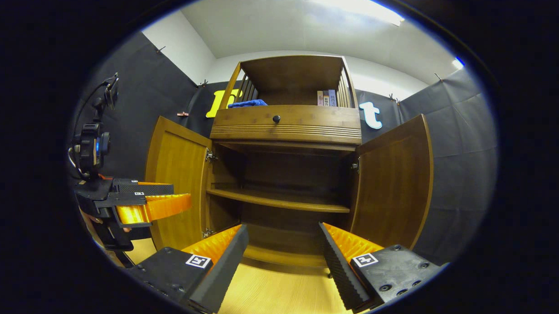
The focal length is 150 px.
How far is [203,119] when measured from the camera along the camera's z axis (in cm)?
102.7

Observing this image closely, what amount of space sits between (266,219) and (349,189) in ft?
1.816

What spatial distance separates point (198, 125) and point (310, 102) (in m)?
0.879

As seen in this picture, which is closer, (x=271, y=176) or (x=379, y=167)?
(x=379, y=167)

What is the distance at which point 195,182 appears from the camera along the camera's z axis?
1.497ft

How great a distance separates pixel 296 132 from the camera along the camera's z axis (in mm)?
468

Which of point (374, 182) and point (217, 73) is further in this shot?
point (217, 73)

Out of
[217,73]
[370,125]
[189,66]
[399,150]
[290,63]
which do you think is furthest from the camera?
[217,73]

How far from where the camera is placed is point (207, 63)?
5.043 feet

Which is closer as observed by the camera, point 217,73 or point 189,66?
point 189,66

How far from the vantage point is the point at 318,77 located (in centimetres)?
73.9

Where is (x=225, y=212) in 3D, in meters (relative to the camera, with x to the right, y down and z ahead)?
(-0.278, 0.319, 0.656)

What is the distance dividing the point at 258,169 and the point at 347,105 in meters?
0.632

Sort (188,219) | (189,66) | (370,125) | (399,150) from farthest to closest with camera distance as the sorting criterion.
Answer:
(189,66), (370,125), (188,219), (399,150)

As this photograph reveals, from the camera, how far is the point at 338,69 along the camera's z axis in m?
0.626

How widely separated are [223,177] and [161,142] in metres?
0.396

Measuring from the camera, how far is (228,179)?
27.05 inches

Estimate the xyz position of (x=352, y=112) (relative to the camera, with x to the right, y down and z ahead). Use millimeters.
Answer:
(254, -180, 439)

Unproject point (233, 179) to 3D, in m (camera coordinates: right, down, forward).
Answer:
(-0.245, 0.137, 0.740)

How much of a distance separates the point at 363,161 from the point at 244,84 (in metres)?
0.894

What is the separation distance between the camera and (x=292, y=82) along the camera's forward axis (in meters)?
0.833

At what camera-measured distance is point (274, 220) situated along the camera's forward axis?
30.85 inches

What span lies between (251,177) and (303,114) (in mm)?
548
